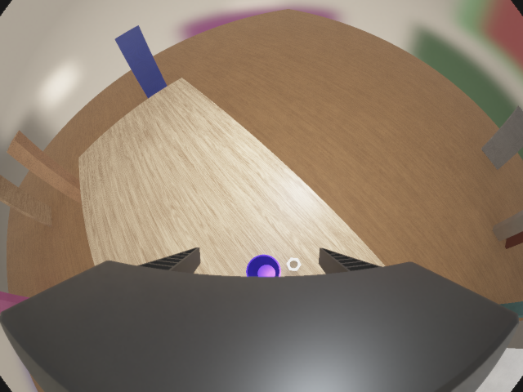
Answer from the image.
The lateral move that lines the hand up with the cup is one centimetre to the right.
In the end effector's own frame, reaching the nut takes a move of eight centimetres to the right, twelve centimetres down and thirty centimetres forward.
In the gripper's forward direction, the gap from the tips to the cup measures thirty-two centimetres.
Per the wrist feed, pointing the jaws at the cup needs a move down.
